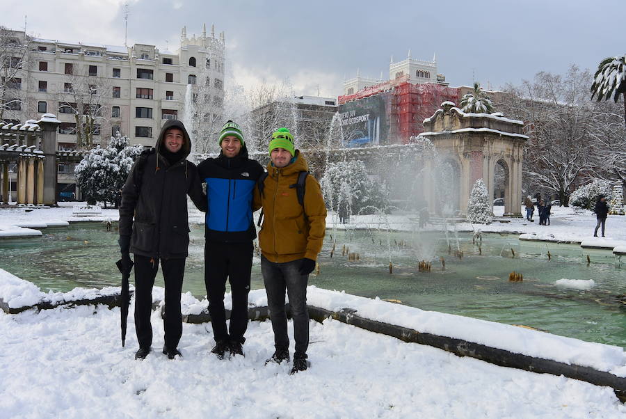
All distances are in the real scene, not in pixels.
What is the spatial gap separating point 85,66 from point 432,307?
173 ft

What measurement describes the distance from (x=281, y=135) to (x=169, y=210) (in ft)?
3.14

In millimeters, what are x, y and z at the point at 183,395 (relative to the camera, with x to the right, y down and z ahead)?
(-742, 1064, 2945)

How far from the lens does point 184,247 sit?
3703mm

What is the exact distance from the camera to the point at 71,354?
3.59m

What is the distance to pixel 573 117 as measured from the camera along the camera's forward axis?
121 feet

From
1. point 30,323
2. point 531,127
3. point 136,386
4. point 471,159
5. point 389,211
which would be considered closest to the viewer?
point 136,386

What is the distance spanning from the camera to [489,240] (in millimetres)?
15367

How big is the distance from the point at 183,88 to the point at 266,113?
1583cm

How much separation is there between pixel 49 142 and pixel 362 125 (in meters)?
43.8

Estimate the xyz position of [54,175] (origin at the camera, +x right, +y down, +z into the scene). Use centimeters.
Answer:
(-1444, -188, 2878)

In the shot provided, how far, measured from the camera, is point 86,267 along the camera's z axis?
8680 mm

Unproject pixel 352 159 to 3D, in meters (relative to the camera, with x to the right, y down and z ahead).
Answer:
(2.44, -3.04, 31.45)

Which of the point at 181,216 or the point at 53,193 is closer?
the point at 181,216

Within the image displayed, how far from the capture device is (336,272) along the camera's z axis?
8.70m

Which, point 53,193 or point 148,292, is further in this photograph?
point 53,193

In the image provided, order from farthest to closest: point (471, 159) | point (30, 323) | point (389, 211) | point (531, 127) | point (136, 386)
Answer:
1. point (531, 127)
2. point (389, 211)
3. point (471, 159)
4. point (30, 323)
5. point (136, 386)

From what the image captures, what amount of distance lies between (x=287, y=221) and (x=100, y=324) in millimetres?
2066

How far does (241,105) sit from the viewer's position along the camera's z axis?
4088 centimetres

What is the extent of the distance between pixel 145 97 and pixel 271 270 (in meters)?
52.9

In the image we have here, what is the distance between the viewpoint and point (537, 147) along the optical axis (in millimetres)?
40281

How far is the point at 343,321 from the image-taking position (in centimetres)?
430

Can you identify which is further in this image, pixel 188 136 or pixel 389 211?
pixel 389 211
